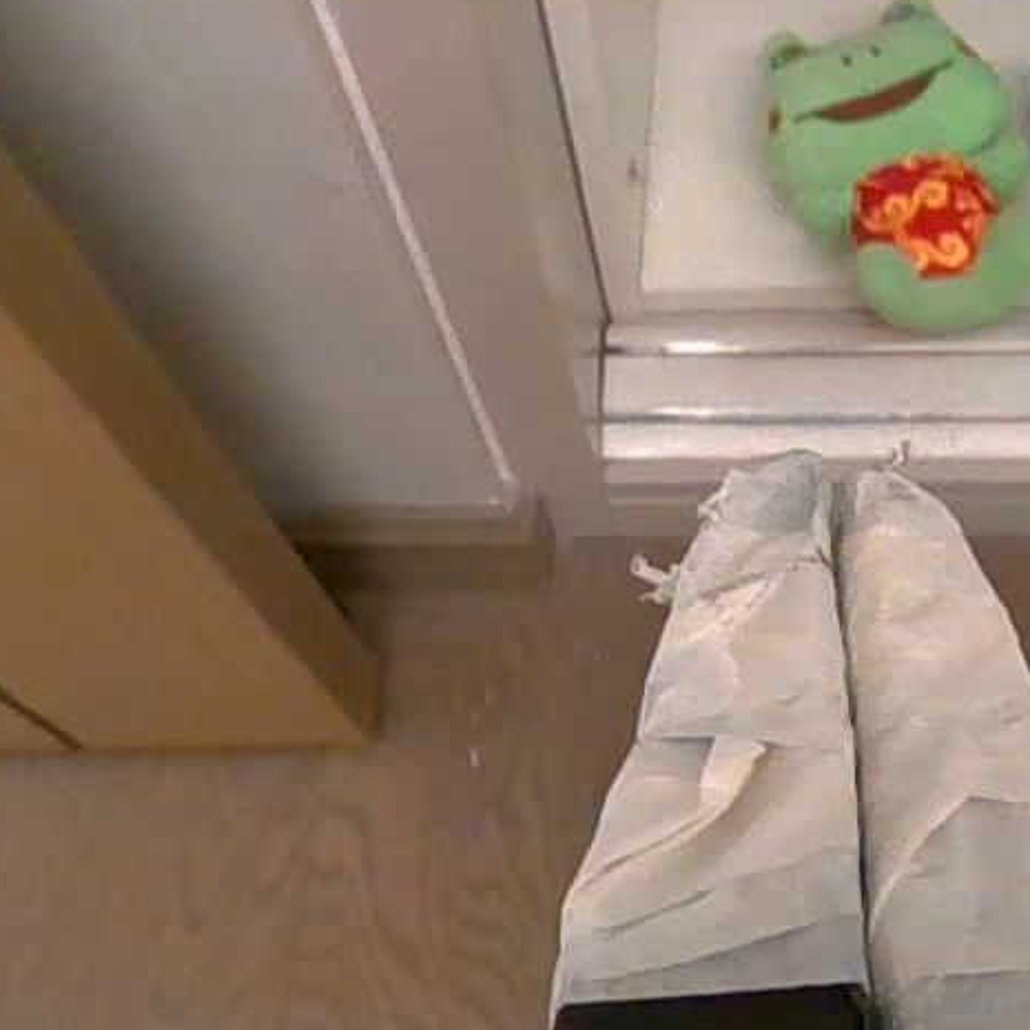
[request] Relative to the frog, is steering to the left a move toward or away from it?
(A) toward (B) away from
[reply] (B) away from
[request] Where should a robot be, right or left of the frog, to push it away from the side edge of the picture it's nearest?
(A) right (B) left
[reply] (A) right
